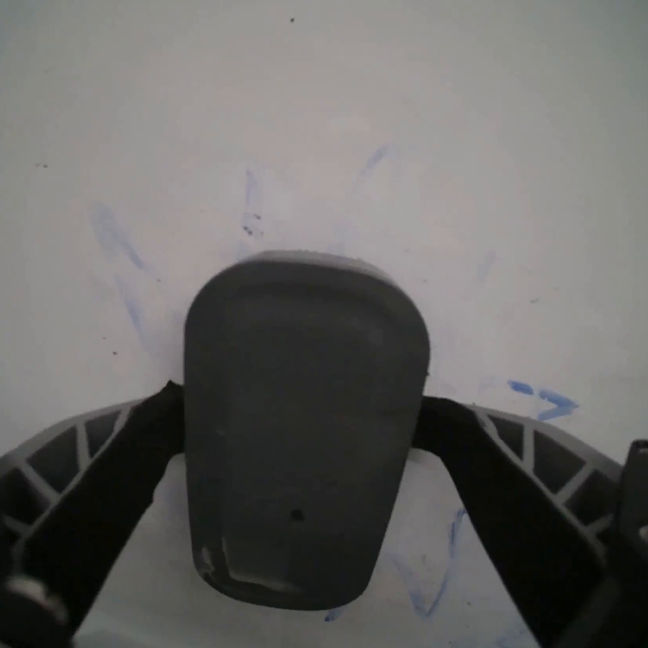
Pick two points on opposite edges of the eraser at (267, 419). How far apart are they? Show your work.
True size ≈ 5.8 cm
Opposite edges: (184, 404), (409, 446)
Size in pixels = √((409 − 184)² + (446 − 404)²) = 229 px
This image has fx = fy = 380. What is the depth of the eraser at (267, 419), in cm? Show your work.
Distance = focal length × true size ÷ size in pixels = 380 × 5.8 ÷ 229 = 9.6 cm
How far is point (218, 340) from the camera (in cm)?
8.7
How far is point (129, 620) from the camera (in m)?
0.171
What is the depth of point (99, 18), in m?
0.086
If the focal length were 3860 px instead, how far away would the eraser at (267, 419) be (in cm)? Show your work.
Distance = focal length × true size ÷ size in pixels = 3860 × 5.8 ÷ 229 = 97.8 cm
